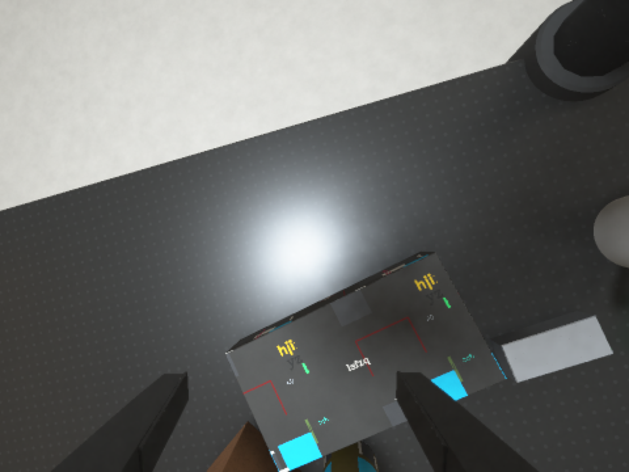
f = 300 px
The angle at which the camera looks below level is 86 deg.
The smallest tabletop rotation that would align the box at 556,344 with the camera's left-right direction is 21 deg.
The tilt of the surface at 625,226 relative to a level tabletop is 85 deg.
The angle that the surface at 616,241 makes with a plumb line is 5 deg.
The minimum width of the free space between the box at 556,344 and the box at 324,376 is 1.5cm.
